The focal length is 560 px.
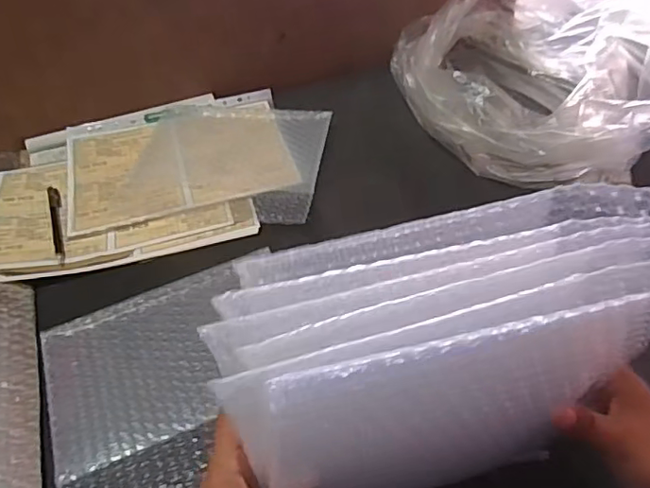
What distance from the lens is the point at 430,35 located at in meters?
0.817

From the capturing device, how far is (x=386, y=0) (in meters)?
0.886

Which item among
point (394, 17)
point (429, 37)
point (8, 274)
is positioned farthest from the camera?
point (394, 17)

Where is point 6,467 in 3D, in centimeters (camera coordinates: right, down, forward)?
(-27.0, 18.9, 47.4)

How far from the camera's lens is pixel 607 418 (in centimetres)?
36.2

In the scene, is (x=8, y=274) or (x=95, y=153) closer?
(x=8, y=274)

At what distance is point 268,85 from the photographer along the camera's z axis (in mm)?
882

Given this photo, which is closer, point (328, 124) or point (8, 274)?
point (8, 274)

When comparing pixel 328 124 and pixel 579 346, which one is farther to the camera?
pixel 328 124

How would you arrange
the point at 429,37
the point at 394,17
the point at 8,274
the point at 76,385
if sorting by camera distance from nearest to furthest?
the point at 76,385 → the point at 8,274 → the point at 429,37 → the point at 394,17

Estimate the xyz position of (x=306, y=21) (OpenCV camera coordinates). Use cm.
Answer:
(-2.9, -34.7, 87.0)

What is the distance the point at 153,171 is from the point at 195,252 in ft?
0.547

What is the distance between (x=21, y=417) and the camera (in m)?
0.514

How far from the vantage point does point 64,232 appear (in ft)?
2.256

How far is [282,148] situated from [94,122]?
0.301 m

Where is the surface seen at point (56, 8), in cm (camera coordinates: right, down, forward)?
(-36.3, -31.7, 75.4)

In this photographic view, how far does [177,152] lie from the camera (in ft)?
2.559

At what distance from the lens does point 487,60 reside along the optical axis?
0.905m

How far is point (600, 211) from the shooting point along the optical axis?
0.320m

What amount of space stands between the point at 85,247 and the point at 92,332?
0.135 metres

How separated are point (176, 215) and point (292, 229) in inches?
6.18

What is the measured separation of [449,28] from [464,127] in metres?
0.207

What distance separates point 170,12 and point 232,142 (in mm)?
202
